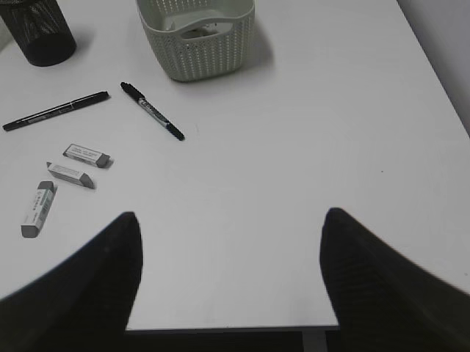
(1) If a hand at the photo's centre retreats from the eraser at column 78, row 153, does it go right or left? Format: JSON
Solution: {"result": "right"}
(2) Does the left half of the photo contain more or less of the eraser than the right half? Format: JSON
Solution: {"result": "more"}
